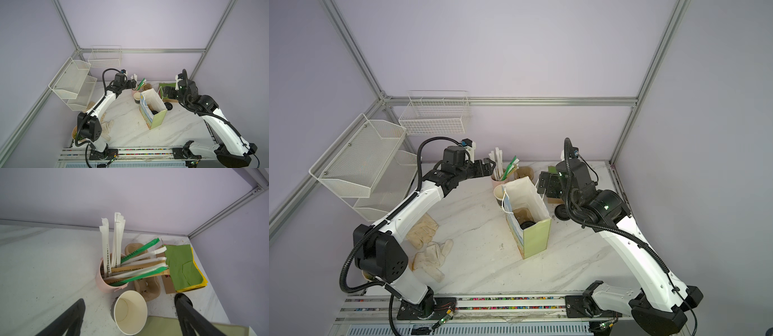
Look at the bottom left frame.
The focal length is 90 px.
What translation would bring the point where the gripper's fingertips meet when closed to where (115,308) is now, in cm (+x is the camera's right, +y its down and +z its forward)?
(-5.2, 12.7, 21.9)

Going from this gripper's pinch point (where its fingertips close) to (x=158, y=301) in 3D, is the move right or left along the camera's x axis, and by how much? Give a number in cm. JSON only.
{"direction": "right", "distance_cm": 11.0}

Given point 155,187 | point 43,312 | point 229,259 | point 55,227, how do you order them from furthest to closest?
point 229,259, point 55,227, point 155,187, point 43,312

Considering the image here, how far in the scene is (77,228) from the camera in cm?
39.7

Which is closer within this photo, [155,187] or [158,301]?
[155,187]

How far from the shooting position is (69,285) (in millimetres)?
294

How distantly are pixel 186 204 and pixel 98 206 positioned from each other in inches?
15.55

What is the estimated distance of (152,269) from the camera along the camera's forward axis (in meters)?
0.199

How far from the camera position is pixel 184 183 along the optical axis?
0.345 m

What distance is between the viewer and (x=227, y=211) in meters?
0.541

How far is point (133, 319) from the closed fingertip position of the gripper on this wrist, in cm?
21.7

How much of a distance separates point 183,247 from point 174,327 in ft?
1.245

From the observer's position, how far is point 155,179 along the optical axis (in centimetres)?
30.9

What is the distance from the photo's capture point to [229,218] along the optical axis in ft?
1.794

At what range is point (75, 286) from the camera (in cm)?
29.9

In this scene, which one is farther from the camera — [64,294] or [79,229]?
[79,229]

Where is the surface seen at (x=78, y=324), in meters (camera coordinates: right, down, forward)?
(-0.047, 0.061, 0.084)

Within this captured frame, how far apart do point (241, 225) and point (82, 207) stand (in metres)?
0.786

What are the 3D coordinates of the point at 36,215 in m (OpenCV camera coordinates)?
(-0.334, -0.114, 0.331)

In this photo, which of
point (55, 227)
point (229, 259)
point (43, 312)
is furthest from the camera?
point (229, 259)

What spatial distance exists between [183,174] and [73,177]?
0.343m

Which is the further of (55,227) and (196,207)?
(196,207)

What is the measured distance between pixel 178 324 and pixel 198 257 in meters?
0.626

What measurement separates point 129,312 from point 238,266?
644 millimetres

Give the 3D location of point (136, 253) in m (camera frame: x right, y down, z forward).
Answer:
(0.013, 0.007, 0.259)

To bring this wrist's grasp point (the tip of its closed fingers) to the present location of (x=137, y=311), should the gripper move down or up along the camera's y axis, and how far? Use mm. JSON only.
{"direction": "down", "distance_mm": 111}

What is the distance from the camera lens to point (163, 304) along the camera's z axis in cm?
39.4
